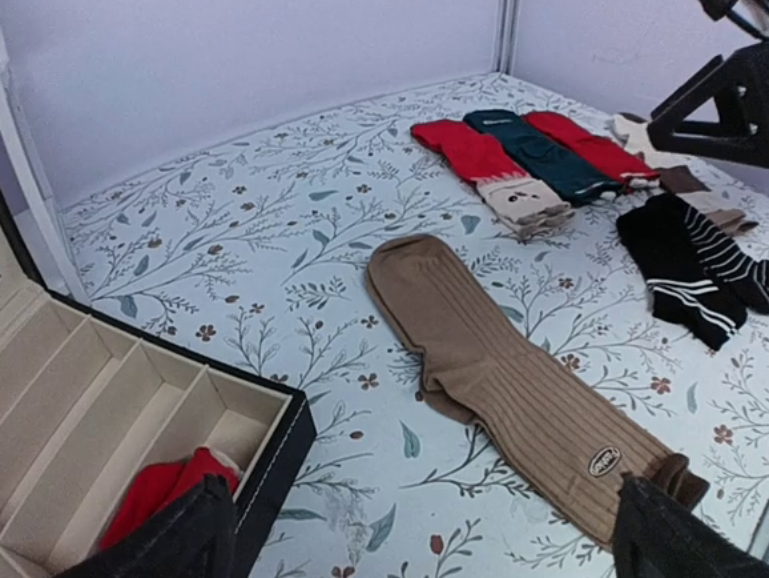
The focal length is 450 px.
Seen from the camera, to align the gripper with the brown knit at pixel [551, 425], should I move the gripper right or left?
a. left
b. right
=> b
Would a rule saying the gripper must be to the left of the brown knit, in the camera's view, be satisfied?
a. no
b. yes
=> b
